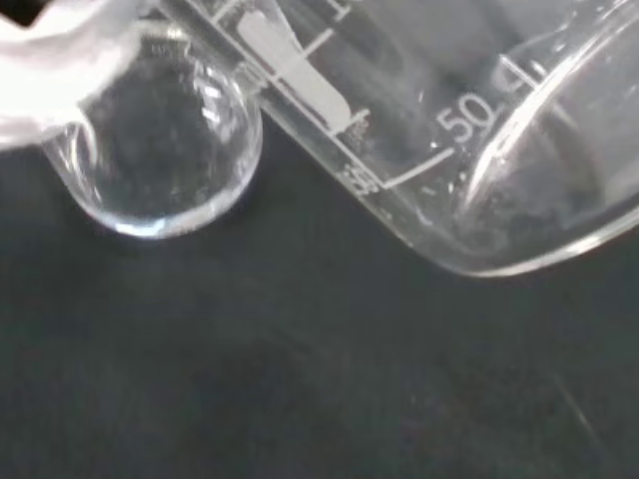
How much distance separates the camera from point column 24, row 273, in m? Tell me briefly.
The depth of point column 24, row 273 is 0.292 meters.

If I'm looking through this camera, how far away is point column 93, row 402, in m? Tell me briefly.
Point column 93, row 402 sits 0.273 meters from the camera.

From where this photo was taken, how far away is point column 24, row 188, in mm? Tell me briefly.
Measured from the camera, point column 24, row 188 is 306 millimeters away.

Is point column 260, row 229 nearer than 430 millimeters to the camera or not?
yes

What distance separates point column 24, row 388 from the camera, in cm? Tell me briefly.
Point column 24, row 388 sits 27.6 centimeters from the camera.

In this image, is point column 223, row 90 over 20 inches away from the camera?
no

